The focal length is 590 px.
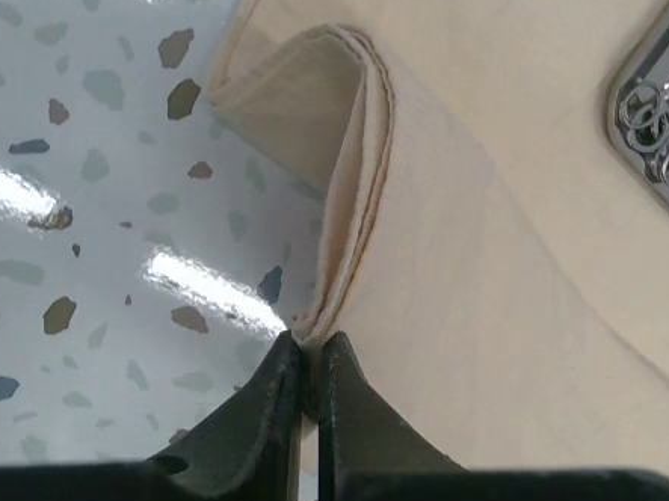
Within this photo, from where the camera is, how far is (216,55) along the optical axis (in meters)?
0.271

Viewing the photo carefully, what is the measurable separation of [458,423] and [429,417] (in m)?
0.021

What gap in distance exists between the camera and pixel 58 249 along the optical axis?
27.7cm

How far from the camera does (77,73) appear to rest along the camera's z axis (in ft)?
0.847

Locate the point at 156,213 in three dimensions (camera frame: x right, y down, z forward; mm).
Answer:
(-85, -18, 284)

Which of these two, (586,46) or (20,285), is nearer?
(20,285)

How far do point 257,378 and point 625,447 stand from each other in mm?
387

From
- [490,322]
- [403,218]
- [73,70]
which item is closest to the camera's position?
[73,70]

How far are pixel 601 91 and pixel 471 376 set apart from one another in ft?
0.597

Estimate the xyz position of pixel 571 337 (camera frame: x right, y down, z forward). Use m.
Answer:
(0.150, 0.055, 0.369)

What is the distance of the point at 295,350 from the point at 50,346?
0.209 meters

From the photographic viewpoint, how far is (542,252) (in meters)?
0.348

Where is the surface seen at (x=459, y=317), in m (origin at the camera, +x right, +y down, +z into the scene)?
(0.072, 0.039, 0.337)

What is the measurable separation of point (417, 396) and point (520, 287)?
0.088 m

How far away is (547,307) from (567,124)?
110mm

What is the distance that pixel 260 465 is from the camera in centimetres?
7.1

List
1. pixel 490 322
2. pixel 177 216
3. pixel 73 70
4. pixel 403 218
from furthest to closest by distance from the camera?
pixel 490 322
pixel 403 218
pixel 177 216
pixel 73 70

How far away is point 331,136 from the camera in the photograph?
27.9 centimetres

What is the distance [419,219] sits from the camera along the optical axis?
31.4cm

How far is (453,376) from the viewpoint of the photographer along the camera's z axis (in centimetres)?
34.6

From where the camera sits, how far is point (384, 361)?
1.071ft

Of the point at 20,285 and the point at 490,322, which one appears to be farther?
the point at 490,322
